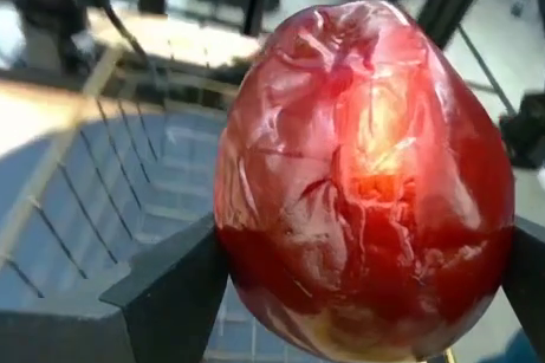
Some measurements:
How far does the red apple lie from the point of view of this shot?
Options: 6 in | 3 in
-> 3 in
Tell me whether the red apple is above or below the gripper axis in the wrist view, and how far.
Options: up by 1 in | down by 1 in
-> up by 1 in
